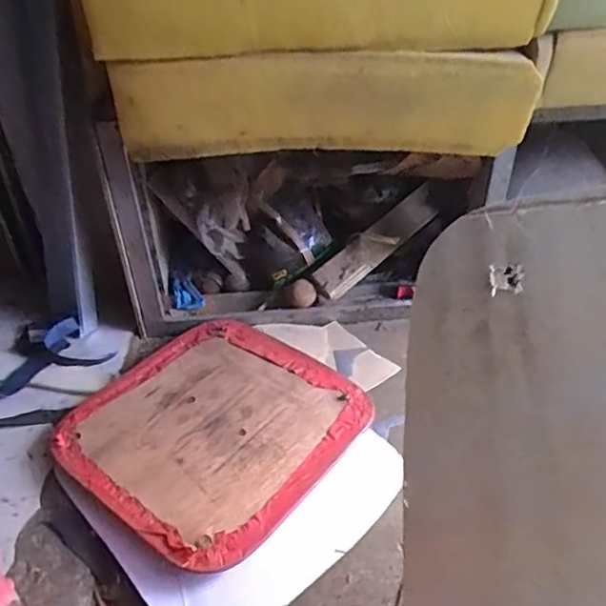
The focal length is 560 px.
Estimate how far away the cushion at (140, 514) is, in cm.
79.1
